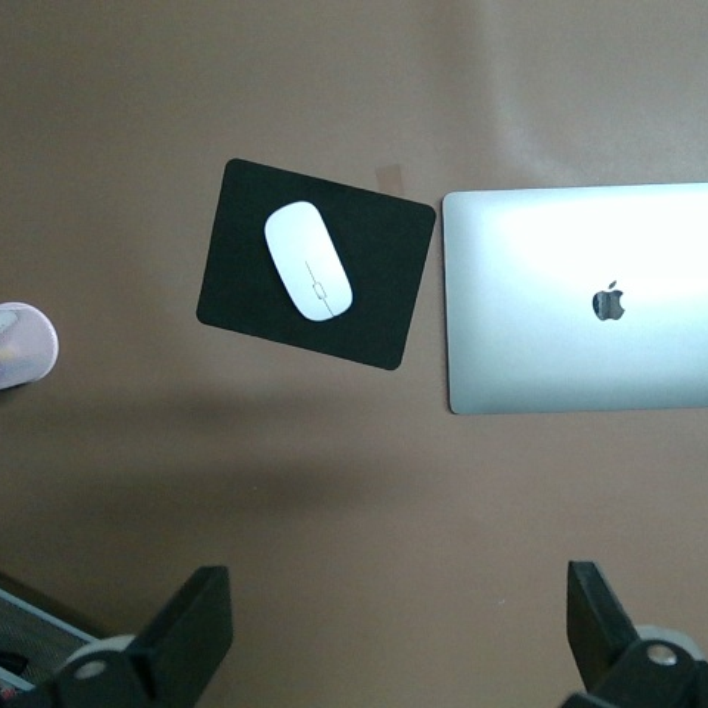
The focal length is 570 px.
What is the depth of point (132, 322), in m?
0.560
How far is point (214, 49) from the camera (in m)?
0.526
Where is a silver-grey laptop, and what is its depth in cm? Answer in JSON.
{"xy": [599, 298], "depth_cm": 54.0}
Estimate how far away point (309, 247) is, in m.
0.527
